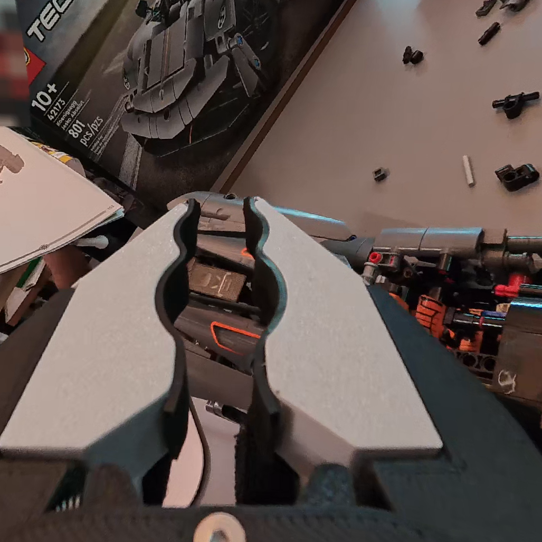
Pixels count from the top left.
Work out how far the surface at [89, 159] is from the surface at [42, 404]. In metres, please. 0.400 metres
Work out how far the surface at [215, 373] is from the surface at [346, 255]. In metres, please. 0.093 metres
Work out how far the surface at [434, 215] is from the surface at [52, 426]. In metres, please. 0.253 metres
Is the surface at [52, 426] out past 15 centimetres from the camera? No
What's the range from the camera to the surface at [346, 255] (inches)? 9.2 inches
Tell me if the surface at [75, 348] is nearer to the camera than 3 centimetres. No
